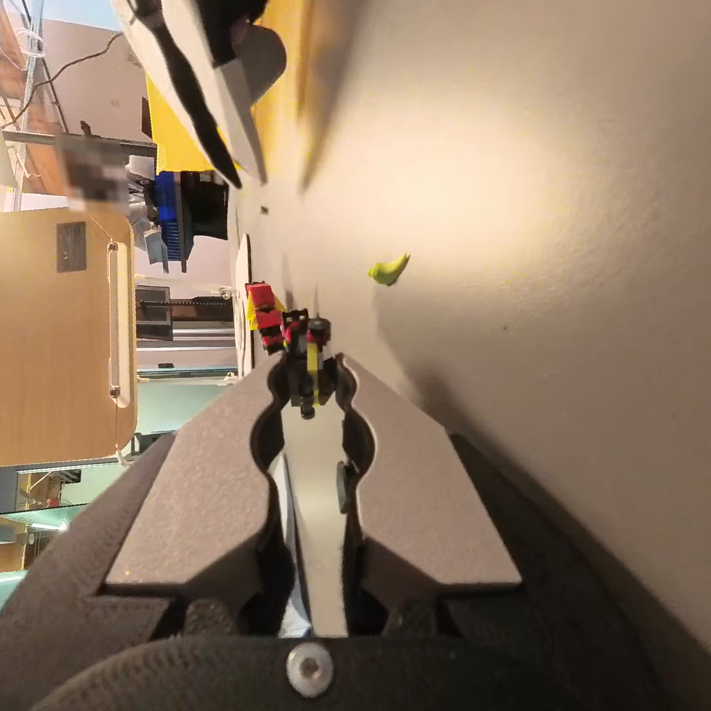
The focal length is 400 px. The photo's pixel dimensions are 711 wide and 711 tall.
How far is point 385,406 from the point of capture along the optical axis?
10.5 centimetres

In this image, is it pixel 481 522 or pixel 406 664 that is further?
pixel 481 522

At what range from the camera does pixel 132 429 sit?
46.1 cm

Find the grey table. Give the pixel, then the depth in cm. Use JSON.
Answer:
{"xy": [560, 180], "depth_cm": 8.5}

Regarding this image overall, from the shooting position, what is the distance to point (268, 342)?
28.5 centimetres

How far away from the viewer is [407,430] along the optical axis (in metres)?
0.097

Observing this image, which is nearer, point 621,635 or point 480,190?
point 621,635

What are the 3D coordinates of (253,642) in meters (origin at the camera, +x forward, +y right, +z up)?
(0.048, -0.014, -0.038)

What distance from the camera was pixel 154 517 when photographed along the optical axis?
2.67 inches

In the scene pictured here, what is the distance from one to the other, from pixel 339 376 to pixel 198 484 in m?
0.062

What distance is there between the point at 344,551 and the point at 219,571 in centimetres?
14.2

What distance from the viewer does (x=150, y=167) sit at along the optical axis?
2132 millimetres

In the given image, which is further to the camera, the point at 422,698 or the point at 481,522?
the point at 481,522

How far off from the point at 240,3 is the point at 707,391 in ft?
0.898

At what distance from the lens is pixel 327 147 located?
219mm

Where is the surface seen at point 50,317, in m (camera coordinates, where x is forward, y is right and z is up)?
(0.489, -0.399, 0.045)

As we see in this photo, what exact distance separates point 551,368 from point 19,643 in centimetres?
10.1

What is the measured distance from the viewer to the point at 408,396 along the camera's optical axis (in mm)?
137
